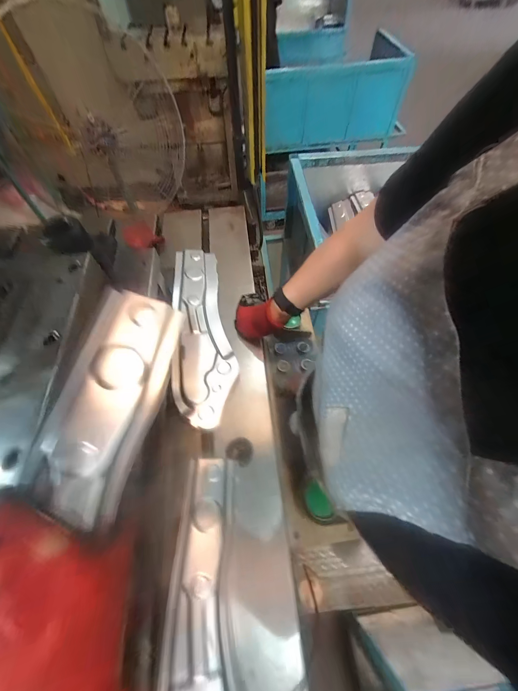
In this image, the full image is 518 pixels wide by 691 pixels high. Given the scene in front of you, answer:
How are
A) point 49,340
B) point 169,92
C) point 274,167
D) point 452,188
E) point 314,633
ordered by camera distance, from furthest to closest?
1. point 274,167
2. point 169,92
3. point 314,633
4. point 49,340
5. point 452,188

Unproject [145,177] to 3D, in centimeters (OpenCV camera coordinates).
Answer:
(-99.3, -146.9, 225.7)

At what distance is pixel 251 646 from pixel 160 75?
288.5cm

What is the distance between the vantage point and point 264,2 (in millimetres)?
585

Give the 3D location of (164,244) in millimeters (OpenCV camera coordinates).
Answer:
(-269, -287, 733)

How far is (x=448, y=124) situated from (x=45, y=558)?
46.5 centimetres

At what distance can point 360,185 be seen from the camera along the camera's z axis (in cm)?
122.9

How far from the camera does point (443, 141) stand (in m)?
0.254

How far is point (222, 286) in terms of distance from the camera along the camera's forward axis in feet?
2.227

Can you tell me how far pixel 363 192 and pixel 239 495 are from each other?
4.482 ft

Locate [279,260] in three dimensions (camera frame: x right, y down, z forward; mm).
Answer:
(118, -488, 1478)

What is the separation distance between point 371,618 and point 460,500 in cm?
147.3

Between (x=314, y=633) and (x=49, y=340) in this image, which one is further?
(x=314, y=633)

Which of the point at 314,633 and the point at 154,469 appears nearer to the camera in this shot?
the point at 154,469

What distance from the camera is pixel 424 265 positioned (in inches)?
6.62

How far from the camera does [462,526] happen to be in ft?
0.405

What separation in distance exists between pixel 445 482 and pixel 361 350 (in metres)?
0.101

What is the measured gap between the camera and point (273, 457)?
0.520 metres

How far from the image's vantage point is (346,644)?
1018 millimetres

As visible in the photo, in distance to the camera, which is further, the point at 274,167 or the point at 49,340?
the point at 274,167

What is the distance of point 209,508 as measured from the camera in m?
0.406

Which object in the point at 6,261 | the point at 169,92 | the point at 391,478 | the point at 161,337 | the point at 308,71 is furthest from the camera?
the point at 169,92
